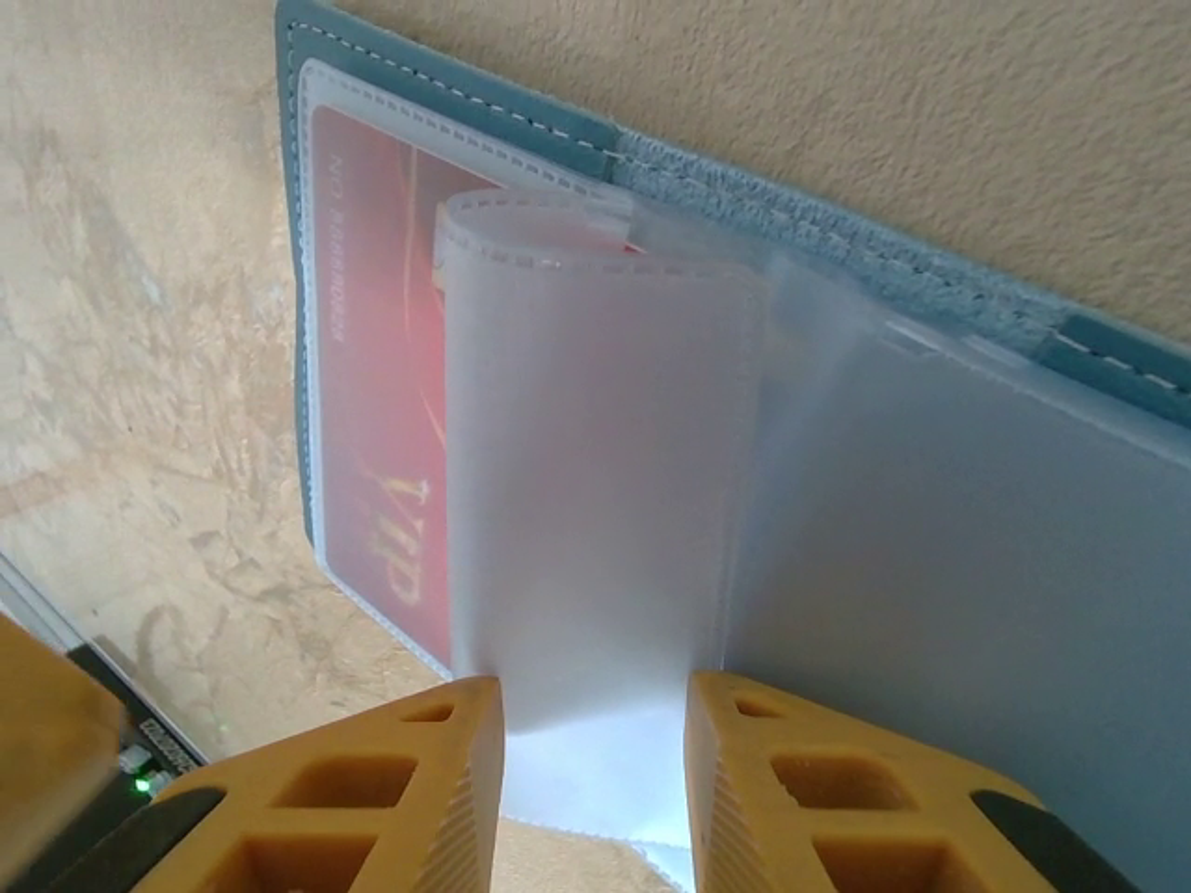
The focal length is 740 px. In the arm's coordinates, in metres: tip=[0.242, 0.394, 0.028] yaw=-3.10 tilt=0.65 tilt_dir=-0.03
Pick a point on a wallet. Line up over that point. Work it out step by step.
Wallet: pixel (652, 417)
Where the gripper would land: (596, 706)
Offset right in the picture ≈ 0.008 m
Offset up in the picture ≈ 0.042 m
Picture right, in the arm's axes = (cos(yaw), sin(yaw)) = (cos(-3.10), sin(-3.10)) = (-0.999, -0.042)
Picture up, in the arm's axes = (-sin(yaw), cos(yaw)) = (0.042, -0.999)
Move = offset right * picture right + offset up * picture up = 0.008 * (-0.999, -0.042) + 0.042 * (0.042, -0.999) = (-0.006, -0.042) m
Goal = tip + move = (0.242, 0.394) + (-0.006, -0.042) = (0.236, 0.352) m
Length of the move = sqrt((-0.006)^2 + (-0.042)^2) = 0.042 m
Lined up before moving (within 0.02 m)? 0.042 >= 0.02, so no
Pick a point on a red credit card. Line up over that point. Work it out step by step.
Red credit card: pixel (382, 186)
Where the gripper would land: (596, 706)
Offset right in the picture ≈ -0.037 m
Offset up in the picture ≈ 0.061 m
Picture right, in the arm's axes = (cos(yaw), sin(yaw)) = (cos(-3.10), sin(-3.10)) = (-0.999, -0.042)
Picture up, in the arm's axes = (-sin(yaw), cos(yaw)) = (0.042, -0.999)
Move = offset right * picture right + offset up * picture up = -0.037 * (-0.999, -0.042) + 0.061 * (0.042, -0.999) = (0.040, -0.059) m
Goal = tip + move = (0.242, 0.394) + (0.040, -0.059) = (0.282, 0.335) m
Length of the move = sqrt(0.040^2 + (-0.059)^2) = 0.071 m
Lined up before moving (within 0.02 m)? 0.071 >= 0.02, so no
